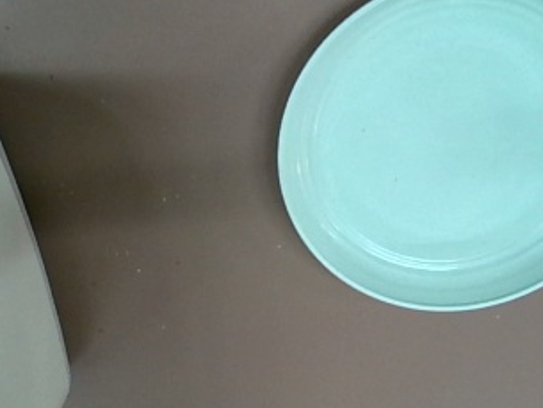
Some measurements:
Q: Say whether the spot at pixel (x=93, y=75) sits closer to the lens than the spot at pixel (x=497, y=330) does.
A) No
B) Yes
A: B
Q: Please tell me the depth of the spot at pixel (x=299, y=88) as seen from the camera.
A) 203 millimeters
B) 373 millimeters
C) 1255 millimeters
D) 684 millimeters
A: B
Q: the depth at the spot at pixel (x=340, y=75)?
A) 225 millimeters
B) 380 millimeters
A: B
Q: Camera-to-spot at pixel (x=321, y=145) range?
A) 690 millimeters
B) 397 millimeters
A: B
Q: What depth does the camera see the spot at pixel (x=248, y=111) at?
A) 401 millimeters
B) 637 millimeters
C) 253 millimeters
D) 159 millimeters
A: A
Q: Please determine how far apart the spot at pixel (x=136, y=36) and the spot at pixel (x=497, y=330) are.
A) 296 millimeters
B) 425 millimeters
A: A
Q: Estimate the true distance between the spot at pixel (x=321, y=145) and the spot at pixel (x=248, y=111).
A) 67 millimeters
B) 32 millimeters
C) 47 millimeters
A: C
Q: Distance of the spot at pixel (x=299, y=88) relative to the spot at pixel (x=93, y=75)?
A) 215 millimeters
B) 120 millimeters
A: B
